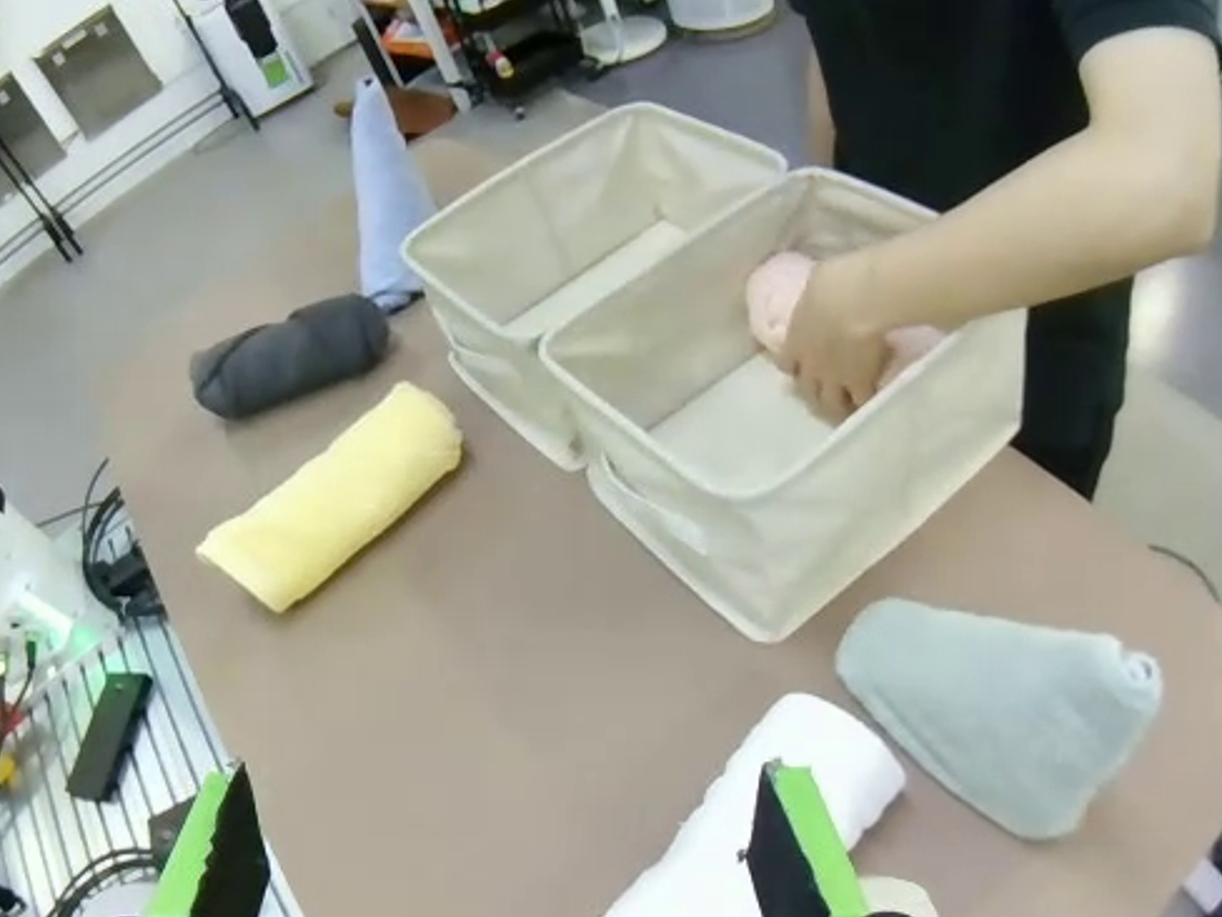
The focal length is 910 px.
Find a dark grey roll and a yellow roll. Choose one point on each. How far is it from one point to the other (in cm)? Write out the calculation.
Dark grey roll: pixel (326, 344), depth ≈ 86.0 cm
Yellow roll: pixel (299, 534), depth ≈ 70.1 cm
Offset in the image plane ≈ 18.7 cm
Depth offset = 86.0 - 70.1 = 15.9 cm
Straight-line distance = √(offset in the image plane² + depth offset²) = √(18.7² + 15.9²) = 24.5 cm
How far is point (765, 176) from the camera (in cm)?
68.9
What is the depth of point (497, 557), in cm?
69.8
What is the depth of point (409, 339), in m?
0.905
